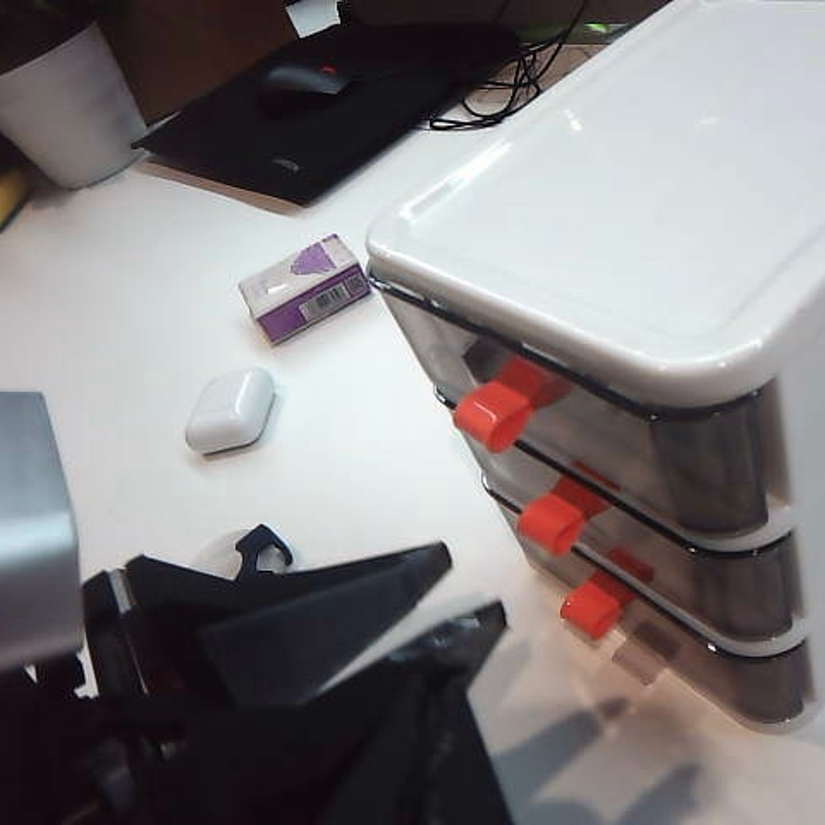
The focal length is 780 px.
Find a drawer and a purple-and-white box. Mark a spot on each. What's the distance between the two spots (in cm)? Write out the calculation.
Drawer: at (691, 468), depth ≈ 16.5 cm
Purple-and-white box: at (313, 284), depth ≈ 49.9 cm
Difference across the image ≈ 18.8 cm
Depth difference = 49.9 - 16.5 = 33.4 cm
Total distance = sqrt(difference across the image^2 + depth difference^2) = sqrt(18.8^2 + 33.4^2) = 38.3 cm
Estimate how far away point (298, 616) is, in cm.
21.1
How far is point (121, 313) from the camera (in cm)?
62.0
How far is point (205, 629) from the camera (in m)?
0.200
